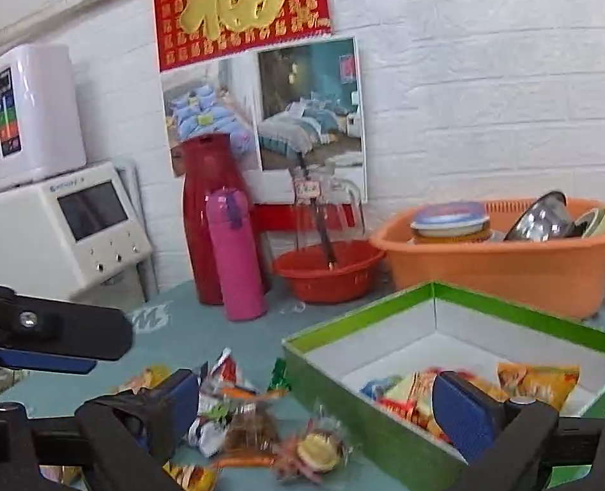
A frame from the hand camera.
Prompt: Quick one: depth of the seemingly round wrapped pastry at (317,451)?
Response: 34.0 cm

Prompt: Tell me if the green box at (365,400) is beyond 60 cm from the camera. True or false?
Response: False

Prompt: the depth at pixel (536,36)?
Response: 63.3 cm

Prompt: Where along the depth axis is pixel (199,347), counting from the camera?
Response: 65.1 cm

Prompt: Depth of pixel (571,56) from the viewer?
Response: 61.9 cm

